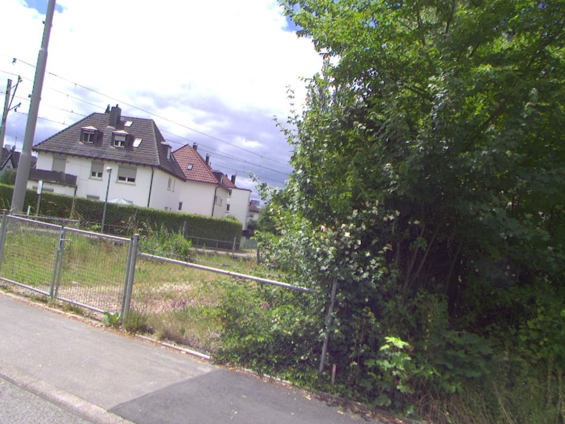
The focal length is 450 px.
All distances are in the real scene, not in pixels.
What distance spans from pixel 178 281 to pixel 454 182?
768cm

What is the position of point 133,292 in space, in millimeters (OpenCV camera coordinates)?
(-2803, 1448, 8282)

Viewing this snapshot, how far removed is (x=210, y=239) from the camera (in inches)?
1337

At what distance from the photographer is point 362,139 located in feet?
16.9

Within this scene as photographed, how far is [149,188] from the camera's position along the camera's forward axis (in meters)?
39.6

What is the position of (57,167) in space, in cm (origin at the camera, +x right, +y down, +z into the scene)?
(-2055, -390, 3980)

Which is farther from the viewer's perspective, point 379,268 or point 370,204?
point 370,204

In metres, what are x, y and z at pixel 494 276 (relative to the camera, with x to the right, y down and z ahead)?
(2.09, 0.62, 4.73)

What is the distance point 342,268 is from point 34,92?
11947 mm

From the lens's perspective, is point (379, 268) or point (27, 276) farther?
point (27, 276)

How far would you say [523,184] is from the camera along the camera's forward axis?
4456 millimetres

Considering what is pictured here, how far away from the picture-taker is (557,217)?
21.6 feet

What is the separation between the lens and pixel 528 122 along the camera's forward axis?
12.7 feet

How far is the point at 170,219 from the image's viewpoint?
31568 mm

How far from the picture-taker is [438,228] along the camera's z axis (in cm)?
495

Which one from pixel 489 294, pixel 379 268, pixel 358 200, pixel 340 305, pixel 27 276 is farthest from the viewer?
pixel 27 276

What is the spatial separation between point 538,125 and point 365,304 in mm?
2066

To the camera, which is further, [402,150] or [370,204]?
[370,204]

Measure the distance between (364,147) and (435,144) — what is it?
1.51 meters

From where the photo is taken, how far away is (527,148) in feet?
15.9

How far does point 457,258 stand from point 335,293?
2.40 meters

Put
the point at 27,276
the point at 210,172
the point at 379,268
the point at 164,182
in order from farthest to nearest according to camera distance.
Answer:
the point at 210,172 > the point at 164,182 > the point at 27,276 > the point at 379,268

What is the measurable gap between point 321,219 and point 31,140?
11.2 meters
